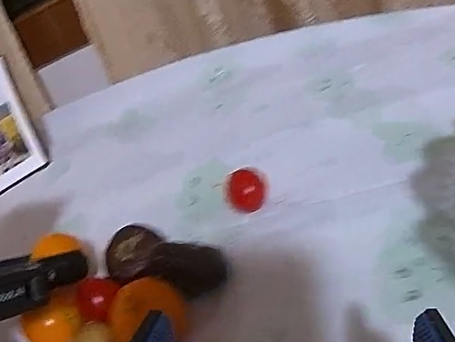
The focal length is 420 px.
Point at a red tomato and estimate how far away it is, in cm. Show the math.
Position in the image: (246, 189)
Endpoints: (242, 211), (249, 169)
Size in pixels = sqrt((249 - 242)**2 + (211 - 169)**2) = 43 px
Real size ~ 2.6 cm
Distance from the camera = focal length * real size / size in pixels = 420 * 2.6 / 43 = 25.4 cm
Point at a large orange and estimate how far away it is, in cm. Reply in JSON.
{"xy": [149, 293], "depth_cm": 18.7}
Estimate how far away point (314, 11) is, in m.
0.613
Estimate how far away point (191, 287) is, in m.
0.204
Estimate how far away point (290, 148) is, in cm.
30.6
